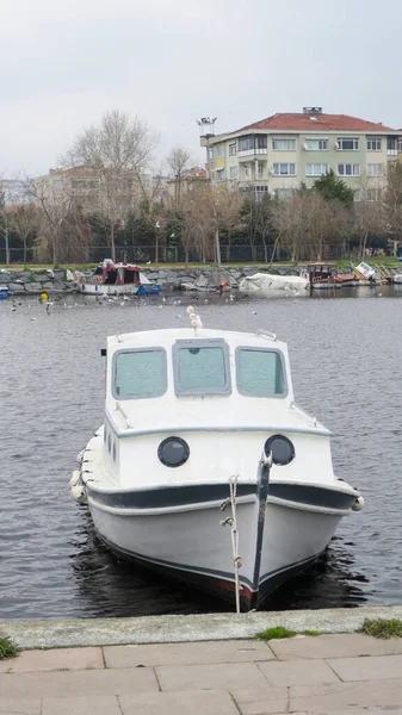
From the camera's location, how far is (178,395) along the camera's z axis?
15508 millimetres

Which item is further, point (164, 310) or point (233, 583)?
point (164, 310)

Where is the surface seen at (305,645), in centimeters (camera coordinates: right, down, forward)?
(84, 231, 892)

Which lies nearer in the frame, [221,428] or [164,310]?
[221,428]

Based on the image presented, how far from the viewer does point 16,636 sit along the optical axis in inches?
360

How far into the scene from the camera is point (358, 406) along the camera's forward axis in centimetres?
3138

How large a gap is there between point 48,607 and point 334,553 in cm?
465

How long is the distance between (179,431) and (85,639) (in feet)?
16.9

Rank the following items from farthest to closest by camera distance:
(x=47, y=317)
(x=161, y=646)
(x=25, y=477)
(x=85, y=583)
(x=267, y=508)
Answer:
(x=47, y=317) → (x=25, y=477) → (x=85, y=583) → (x=267, y=508) → (x=161, y=646)

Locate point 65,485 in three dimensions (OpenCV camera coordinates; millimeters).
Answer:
(-2682, 2529, 21906)

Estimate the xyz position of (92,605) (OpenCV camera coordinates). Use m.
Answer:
(-1.45, 3.33, 14.88)

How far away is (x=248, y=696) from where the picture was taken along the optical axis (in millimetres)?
7867

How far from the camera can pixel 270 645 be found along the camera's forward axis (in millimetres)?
8984

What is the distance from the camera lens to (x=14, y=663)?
8586 mm

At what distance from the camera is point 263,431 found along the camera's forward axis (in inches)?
550

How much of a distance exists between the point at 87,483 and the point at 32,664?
7326 mm

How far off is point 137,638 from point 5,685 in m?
1.40

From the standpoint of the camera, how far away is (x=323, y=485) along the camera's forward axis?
13844 millimetres

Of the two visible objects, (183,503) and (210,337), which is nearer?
(183,503)

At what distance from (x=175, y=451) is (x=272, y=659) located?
5.58 metres

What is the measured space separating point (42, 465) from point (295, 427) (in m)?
10.9

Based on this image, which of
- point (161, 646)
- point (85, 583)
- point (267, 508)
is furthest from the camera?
point (85, 583)

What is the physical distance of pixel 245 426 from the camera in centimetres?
1388
